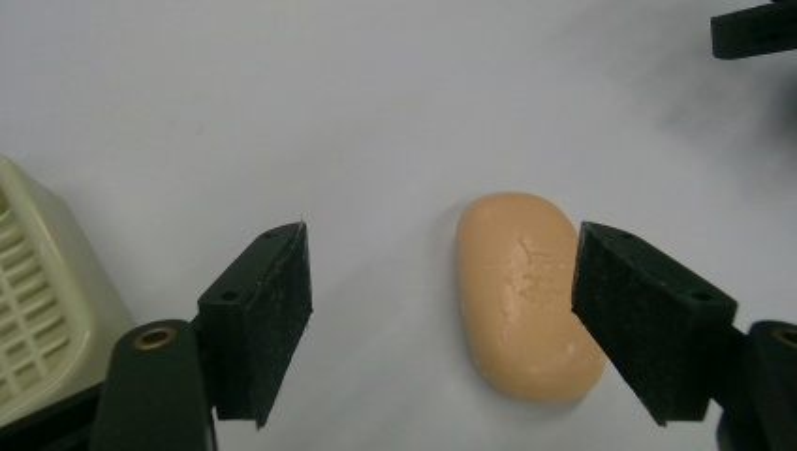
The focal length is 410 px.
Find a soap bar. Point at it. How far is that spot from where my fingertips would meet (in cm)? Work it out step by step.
Where the fingertips would meet: at (435, 249), depth ≈ 11.2 cm
Soap bar: at (521, 290), depth ≈ 15.7 cm
Forward = object depth − fingertip depth = 15.7 − 11.2 = 4.5 cm
Right of the fingertips ≈ 3.7 cm
Down from the fingertips ≈ 1.9 cm
Distance = √(forward² + right² + down²) = √(4.5² + 3.7² + 1.9²) = 6.1 cm
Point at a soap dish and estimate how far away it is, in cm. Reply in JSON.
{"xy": [38, 311], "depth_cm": 15.0}
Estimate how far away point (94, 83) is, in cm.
23.7
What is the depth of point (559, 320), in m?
0.152
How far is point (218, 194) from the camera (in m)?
0.202
